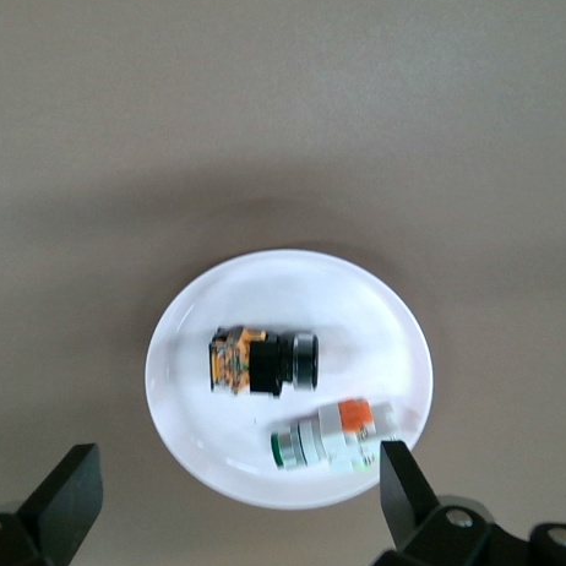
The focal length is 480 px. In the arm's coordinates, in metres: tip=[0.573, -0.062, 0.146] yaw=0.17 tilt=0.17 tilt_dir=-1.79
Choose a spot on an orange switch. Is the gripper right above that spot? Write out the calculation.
Orange switch: at (264, 360)
Spot straight below the gripper: (266, 308)
Error right in the image ≈ 0.000 m
Error up in the image ≈ -0.024 m
Image right, in the arm's axes = (cos(yaw), sin(yaw)) = (cos(0.17), sin(0.17)) = (0.986, 0.169)
Image up, in the arm's axes = (-sin(yaw), cos(yaw)) = (-0.169, 0.986)
Move = error right * image right + error up * image up = 0.000 * (0.986, 0.169) + (-0.024) * (-0.169, 0.986) = (0.004, -0.024) m
New position = tip + move = (0.573, -0.062) + (0.004, -0.024) = (0.577, -0.086) m
Length of the move = sqrt(0.004^2 + (-0.024)^2) = 0.024 m
Lined up (within 0.02 m)? 0.024 >= 0.02, so no
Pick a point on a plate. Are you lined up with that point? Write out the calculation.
Plate: at (279, 299)
Spot straight below the gripper: (266, 308)
Error right in the image ≈ 0.008 m
Error up in the image ≈ 0.006 m
Image right, in the arm's axes = (cos(yaw), sin(yaw)) = (cos(0.17), sin(0.17)) = (0.986, 0.169)
Image up, in the arm's axes = (-sin(yaw), cos(yaw)) = (-0.169, 0.986)
Move = error right * image right + error up * image up = 0.008 * (0.986, 0.169) + 0.006 * (-0.169, 0.986) = (0.007, 0.007) m
New position = tip + move = (0.573, -0.062) + (0.007, 0.007) = (0.580, -0.055) m
Length of the move = sqrt(0.007^2 + 0.007^2) = 0.010 m
Lined up (within 0.02 m)? 0.010 < 0.02, so yes
